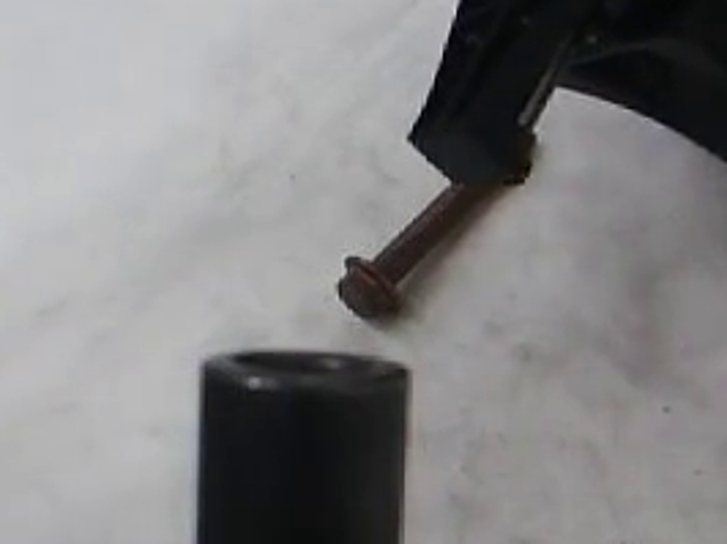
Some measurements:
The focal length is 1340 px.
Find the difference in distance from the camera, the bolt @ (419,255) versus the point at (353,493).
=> 0.268 meters
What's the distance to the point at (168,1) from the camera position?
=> 0.482 meters
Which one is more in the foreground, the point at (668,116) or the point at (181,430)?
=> the point at (668,116)
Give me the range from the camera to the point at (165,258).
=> 0.415 meters
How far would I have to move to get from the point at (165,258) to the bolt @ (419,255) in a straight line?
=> 0.087 meters
